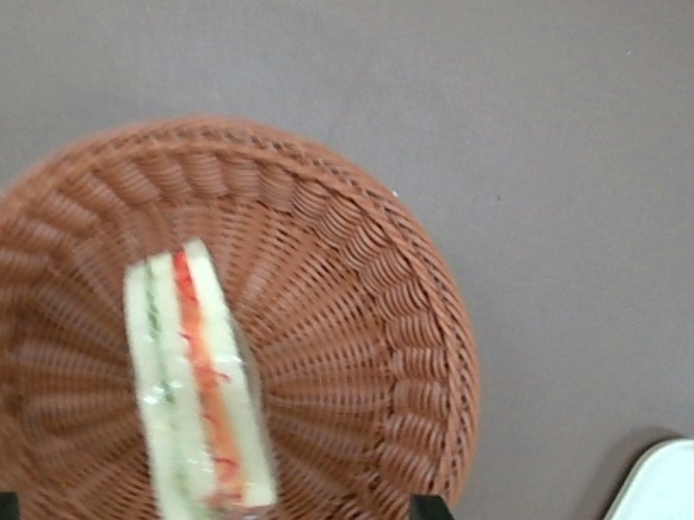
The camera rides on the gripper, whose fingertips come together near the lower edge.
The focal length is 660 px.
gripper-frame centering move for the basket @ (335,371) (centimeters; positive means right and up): 5, -3
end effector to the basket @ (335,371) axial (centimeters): 22
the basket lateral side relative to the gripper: right
